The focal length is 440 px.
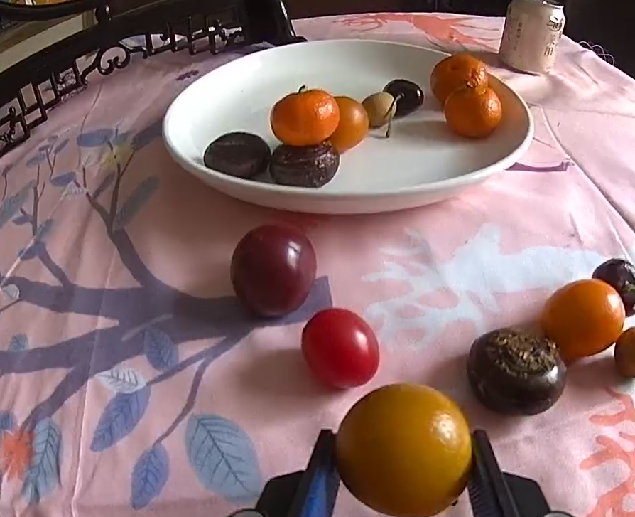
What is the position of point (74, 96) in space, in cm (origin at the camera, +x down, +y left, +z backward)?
(-20.4, 30.0, -44.7)

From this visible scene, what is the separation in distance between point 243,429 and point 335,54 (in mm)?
341

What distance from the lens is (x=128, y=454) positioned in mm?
158

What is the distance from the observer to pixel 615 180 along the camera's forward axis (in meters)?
0.27

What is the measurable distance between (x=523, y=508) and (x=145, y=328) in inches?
7.21

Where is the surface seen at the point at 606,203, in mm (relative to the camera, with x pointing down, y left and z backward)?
(-46, -195, -253)

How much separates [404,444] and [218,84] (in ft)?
1.07

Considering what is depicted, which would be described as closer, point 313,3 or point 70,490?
point 70,490

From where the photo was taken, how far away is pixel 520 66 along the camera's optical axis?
16.59 inches

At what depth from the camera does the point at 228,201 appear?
0.860 ft

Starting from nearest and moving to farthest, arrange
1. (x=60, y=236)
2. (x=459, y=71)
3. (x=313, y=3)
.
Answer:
1. (x=60, y=236)
2. (x=459, y=71)
3. (x=313, y=3)

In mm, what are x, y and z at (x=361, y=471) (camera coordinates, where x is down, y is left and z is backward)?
(50, -9, -95)

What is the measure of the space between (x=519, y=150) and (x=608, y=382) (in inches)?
5.57

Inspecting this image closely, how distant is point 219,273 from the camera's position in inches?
8.74

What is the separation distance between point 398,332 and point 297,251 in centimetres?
5.7

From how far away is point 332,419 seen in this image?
0.538 feet

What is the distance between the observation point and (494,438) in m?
0.15

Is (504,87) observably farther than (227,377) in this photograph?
Yes

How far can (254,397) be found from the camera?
6.83 inches

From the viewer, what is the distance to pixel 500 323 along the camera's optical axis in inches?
7.46

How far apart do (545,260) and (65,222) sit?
0.31 metres

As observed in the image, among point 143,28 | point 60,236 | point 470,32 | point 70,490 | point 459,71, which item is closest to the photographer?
point 70,490

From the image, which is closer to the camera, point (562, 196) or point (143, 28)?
point (562, 196)
